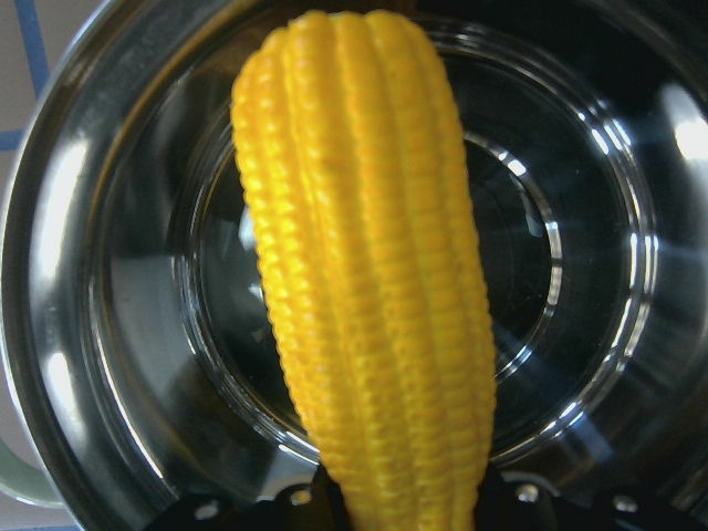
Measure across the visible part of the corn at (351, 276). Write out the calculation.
Real span ≈ 4.4 cm
Opposite edges: (265, 289), (478, 257)
Span in pixels = √((478 − 265)² + (289 − 257)²) = 215 px
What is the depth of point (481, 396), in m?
0.108
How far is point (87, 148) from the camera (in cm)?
13.9
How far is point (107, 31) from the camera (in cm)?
12.7
